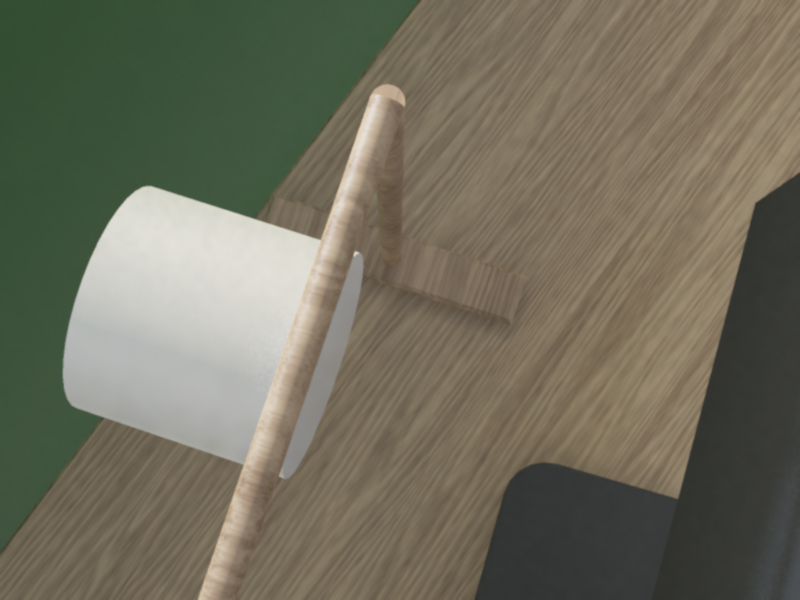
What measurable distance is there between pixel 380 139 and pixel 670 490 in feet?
1.381

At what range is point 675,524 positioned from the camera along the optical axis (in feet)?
2.191

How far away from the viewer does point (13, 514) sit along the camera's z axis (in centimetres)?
146.4

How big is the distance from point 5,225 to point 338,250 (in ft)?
1.759

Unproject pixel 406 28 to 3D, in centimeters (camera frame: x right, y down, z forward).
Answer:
(0.4, -16.8, 80.2)

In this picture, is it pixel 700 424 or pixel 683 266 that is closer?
pixel 700 424

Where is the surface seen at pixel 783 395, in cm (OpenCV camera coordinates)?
(16.0, 4.0, 54.0)

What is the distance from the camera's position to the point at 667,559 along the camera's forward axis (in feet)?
2.176

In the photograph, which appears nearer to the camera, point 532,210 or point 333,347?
point 333,347

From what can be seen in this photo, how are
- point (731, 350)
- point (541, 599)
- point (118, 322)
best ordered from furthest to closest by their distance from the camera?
point (541, 599) > point (731, 350) > point (118, 322)

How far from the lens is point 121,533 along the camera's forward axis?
766mm

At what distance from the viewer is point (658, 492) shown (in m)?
0.769

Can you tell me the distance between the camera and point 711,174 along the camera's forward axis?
79.1cm

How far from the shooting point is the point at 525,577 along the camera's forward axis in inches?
29.58

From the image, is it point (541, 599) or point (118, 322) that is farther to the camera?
point (541, 599)

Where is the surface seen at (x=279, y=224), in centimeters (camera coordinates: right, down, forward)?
(-7.2, -4.5, 77.3)

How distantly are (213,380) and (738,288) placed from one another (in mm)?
335

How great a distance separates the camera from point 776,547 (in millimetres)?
492

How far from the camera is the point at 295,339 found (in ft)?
1.354

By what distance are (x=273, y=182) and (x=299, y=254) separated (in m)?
1.093

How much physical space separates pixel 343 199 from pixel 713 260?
422 millimetres

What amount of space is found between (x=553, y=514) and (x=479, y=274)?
0.483ft

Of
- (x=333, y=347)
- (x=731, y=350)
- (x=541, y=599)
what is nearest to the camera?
(x=333, y=347)
